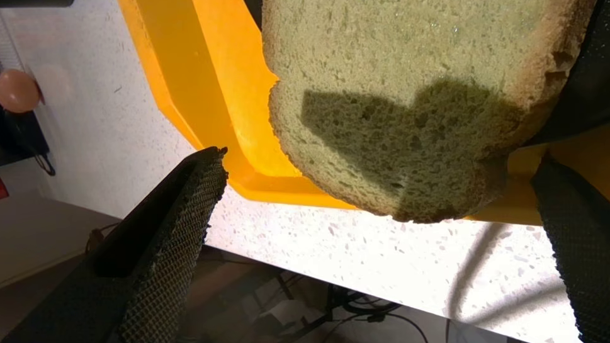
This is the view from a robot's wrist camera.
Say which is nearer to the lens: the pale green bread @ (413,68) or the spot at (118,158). The pale green bread @ (413,68).
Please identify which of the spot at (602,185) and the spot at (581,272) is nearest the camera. The spot at (581,272).
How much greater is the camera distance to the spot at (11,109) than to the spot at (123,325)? 0.532 m.
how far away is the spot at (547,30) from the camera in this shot 0.083 m.
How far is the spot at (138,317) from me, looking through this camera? 0.076 m.
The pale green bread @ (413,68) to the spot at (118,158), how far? 0.406 m.
